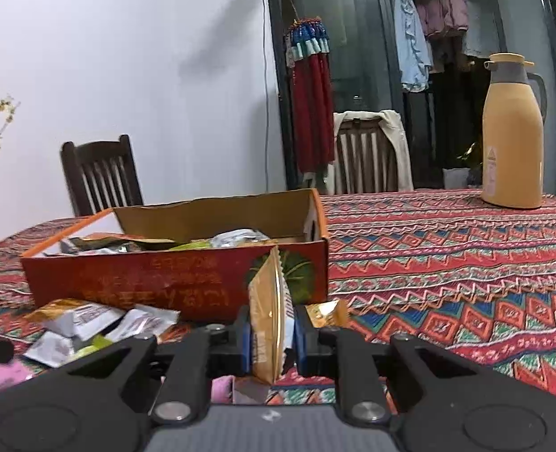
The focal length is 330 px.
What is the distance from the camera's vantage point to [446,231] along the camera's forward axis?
453 millimetres

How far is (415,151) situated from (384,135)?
1.717 m

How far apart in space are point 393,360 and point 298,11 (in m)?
2.294

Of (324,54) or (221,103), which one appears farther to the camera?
(221,103)

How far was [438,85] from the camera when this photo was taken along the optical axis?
310.0 centimetres

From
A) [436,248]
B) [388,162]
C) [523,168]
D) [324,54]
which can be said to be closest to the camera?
[436,248]

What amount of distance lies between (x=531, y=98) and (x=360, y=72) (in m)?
1.668

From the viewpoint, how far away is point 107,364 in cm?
7.5

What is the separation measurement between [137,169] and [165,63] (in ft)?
2.432

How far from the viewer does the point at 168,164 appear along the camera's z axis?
5.711ft

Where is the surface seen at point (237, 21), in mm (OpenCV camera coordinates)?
(-246, -1286, 1796)

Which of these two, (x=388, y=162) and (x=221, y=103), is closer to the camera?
(x=388, y=162)

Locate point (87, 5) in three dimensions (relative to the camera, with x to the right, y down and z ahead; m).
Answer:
(-0.749, -0.884, 0.939)

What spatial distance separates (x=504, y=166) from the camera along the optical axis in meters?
0.531

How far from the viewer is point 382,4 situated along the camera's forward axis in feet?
5.895

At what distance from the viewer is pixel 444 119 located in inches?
127.30

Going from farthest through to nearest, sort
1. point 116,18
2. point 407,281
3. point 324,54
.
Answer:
point 324,54
point 116,18
point 407,281

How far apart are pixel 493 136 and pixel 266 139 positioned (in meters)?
1.572

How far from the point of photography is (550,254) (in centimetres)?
32.4

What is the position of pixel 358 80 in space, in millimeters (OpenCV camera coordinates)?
(523, -948, 1985)

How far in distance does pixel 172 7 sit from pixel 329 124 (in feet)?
4.258

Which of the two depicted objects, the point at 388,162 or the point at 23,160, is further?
the point at 388,162

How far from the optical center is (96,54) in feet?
3.479
